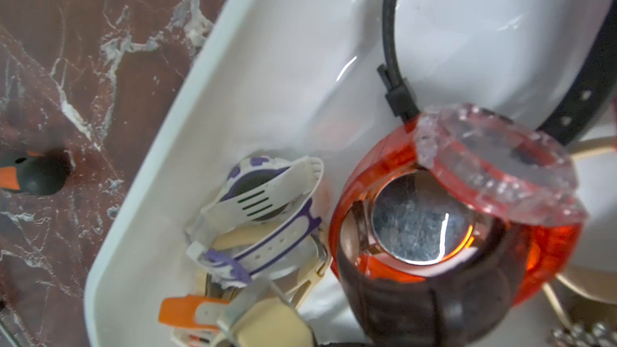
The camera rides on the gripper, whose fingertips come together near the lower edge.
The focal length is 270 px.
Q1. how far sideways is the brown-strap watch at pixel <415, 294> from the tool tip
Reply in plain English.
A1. I'd say 2.9cm to the right.

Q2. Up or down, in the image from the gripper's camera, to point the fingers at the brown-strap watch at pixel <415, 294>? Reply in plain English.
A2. Up from the camera's view.

